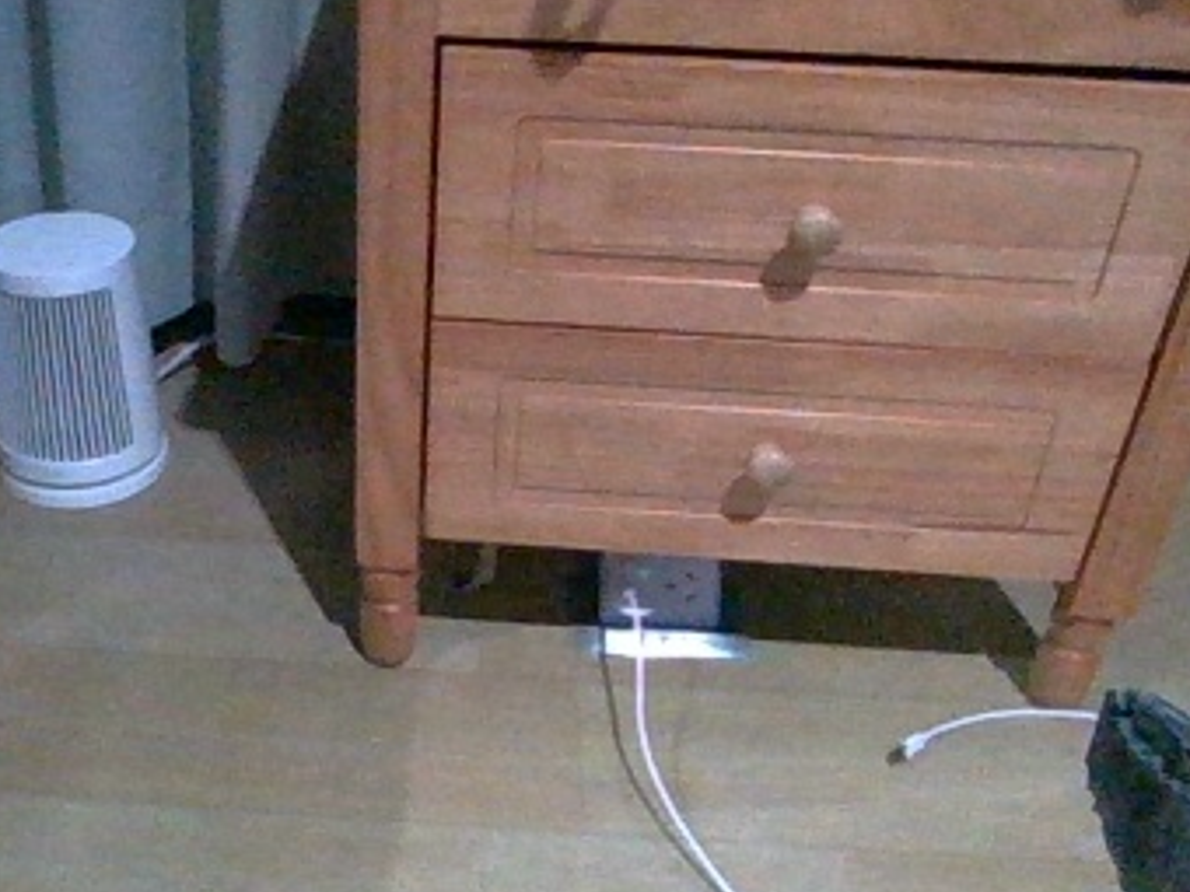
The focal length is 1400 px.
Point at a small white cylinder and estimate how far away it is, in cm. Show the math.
Location: (78, 435)
Endpoints: (60, 216), (86, 505)
Apparent size = √((86 − 60)² + (505 − 216)²) = 290 px
True size ≈ 19.9 cm
Distance from the camera = focal length × true size / apparent size = 1400 × 19.9 / 290 = 96.1 cm
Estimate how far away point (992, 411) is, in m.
0.743
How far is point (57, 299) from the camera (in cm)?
89.1
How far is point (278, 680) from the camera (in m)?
0.861
